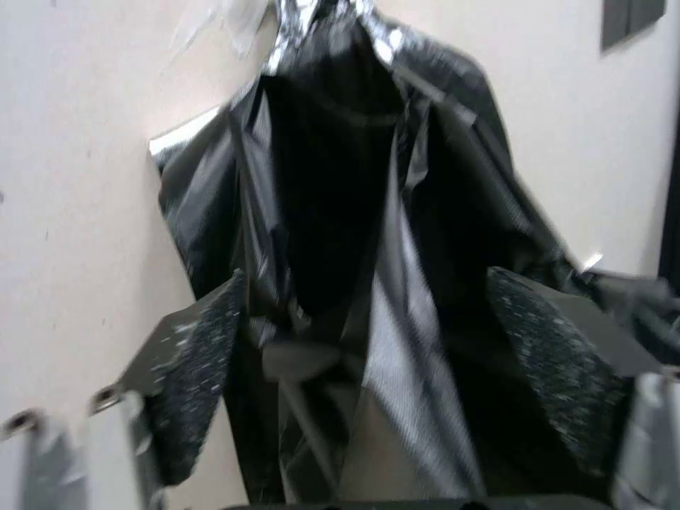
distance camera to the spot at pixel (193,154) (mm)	226
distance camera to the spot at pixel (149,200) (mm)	259
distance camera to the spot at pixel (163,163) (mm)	254
